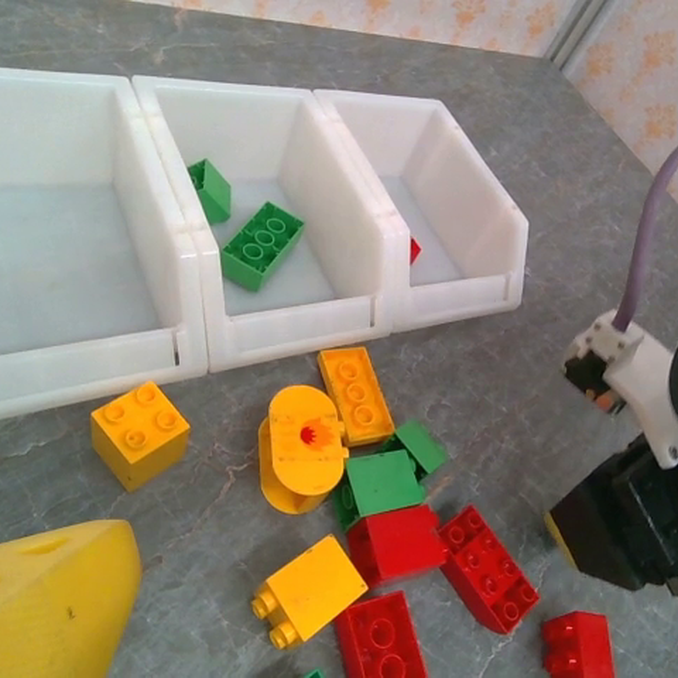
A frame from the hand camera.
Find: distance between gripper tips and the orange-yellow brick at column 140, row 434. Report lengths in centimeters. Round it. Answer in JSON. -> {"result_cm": 20}
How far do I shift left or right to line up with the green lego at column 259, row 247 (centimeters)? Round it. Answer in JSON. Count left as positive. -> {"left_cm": 10}
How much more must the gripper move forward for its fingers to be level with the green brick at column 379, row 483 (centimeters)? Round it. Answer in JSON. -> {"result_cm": 17}
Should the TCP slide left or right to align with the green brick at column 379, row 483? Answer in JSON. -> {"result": "left"}
